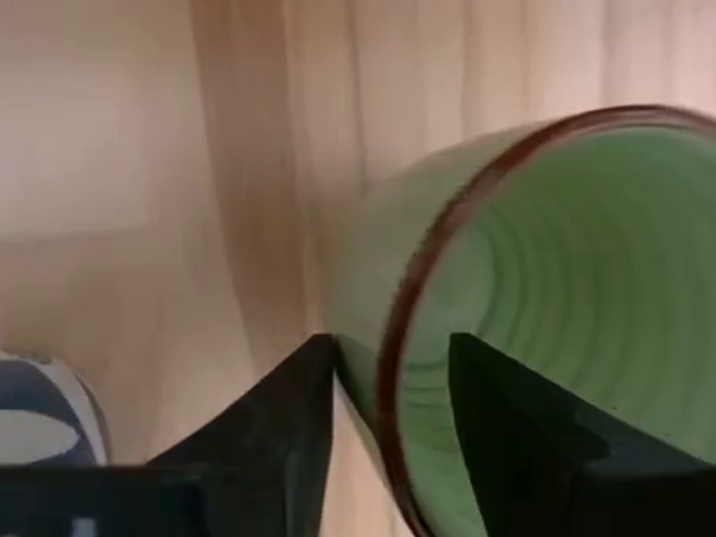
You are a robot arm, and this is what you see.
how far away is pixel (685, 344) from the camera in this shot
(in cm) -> 12.2 cm
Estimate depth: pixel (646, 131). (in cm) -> 9.4 cm
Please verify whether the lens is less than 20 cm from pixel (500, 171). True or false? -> true
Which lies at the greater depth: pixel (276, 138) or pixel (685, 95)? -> pixel (685, 95)
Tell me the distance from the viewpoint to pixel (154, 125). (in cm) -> 16.0 cm
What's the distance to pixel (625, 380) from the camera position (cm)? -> 12.9 cm
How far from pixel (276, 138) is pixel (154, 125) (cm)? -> 3.7 cm
